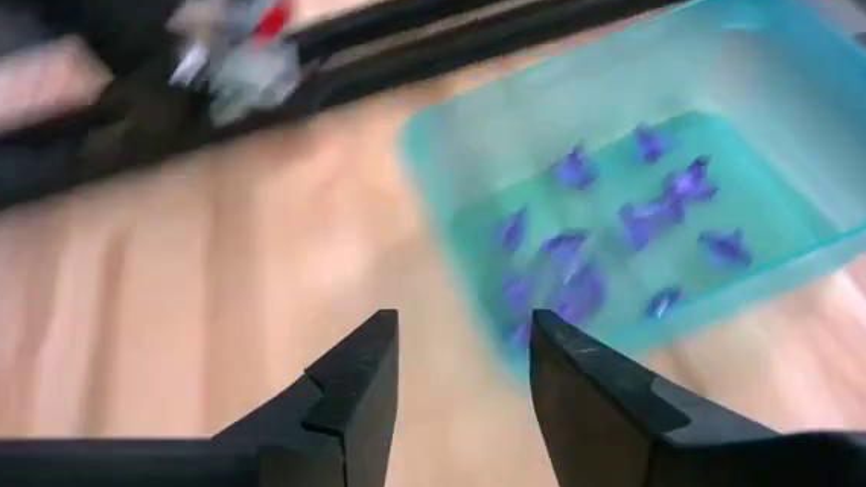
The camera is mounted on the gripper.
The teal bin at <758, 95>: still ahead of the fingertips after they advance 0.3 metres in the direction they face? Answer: no
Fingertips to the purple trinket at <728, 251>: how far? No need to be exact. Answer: about 0.18 metres
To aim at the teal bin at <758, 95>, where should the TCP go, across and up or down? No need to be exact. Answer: right 0.16 metres; up 0.04 metres
